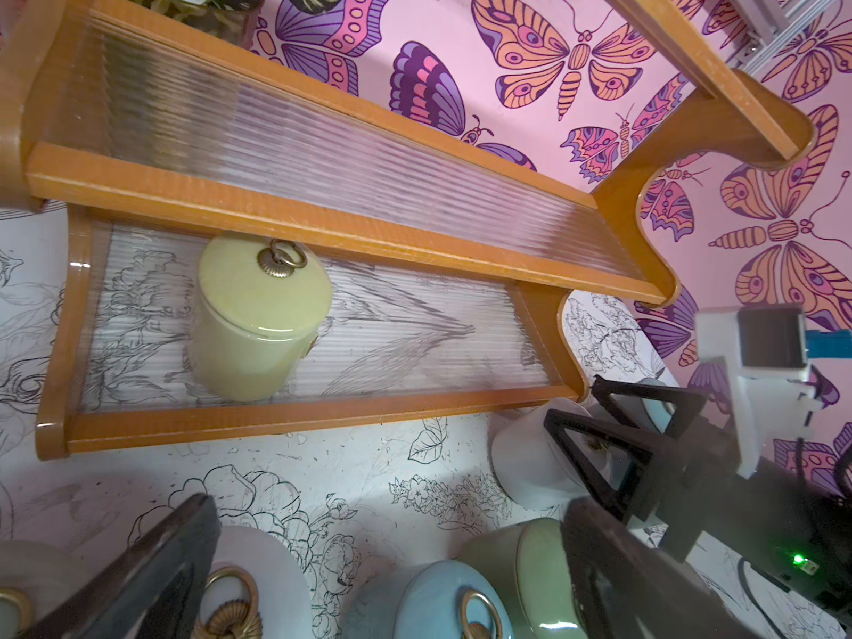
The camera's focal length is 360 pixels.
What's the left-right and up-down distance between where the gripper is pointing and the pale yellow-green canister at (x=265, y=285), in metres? 0.071 m left / 0.010 m up
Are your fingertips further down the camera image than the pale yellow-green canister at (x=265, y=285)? yes
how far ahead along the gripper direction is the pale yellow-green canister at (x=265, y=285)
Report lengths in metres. about 0.125 m
